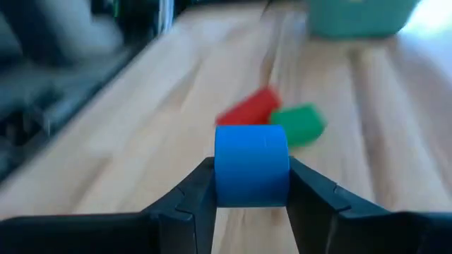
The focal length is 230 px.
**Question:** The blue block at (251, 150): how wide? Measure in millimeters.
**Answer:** 29 millimeters

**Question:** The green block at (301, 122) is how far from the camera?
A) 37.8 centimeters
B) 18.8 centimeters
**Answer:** B) 18.8 centimeters

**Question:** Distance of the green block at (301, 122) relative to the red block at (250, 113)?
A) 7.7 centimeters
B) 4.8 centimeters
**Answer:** B) 4.8 centimeters

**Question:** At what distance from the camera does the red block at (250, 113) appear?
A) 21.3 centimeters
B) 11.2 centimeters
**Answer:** A) 21.3 centimeters

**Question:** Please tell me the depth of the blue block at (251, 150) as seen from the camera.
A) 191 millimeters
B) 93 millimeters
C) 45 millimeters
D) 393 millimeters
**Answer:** B) 93 millimeters

